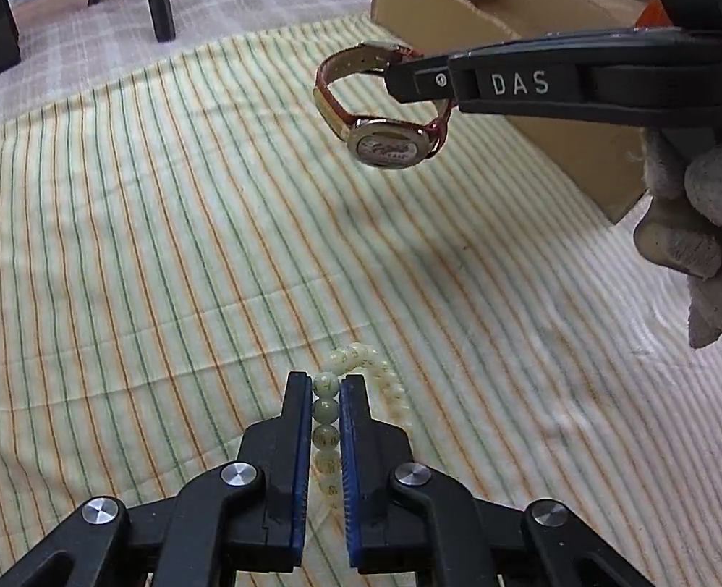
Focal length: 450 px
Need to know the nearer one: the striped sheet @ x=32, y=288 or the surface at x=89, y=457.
the surface at x=89, y=457
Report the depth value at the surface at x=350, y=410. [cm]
~9.9 cm
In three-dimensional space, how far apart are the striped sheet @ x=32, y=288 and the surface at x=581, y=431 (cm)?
~25.9 cm
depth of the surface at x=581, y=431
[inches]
~7.0 in
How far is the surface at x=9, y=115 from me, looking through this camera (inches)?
~8.5 in
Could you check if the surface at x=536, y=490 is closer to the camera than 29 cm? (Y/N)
Y
